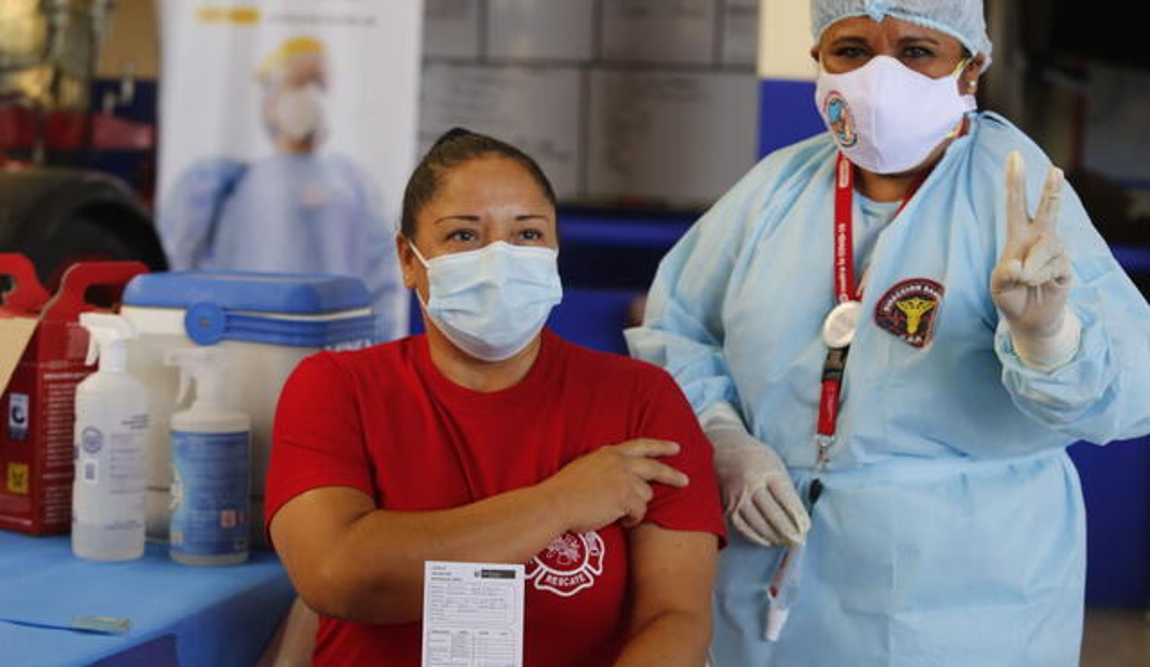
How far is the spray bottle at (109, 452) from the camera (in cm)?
178.7
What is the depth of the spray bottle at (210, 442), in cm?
179.7
